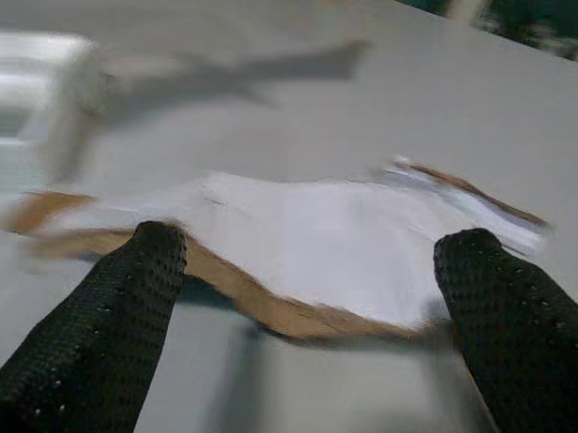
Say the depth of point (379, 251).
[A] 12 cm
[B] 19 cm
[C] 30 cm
B
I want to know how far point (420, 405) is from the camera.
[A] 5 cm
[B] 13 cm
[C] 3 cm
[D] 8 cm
B
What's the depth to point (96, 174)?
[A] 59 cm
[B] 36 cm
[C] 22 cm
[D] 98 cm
C
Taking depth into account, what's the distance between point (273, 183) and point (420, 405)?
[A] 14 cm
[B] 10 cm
A
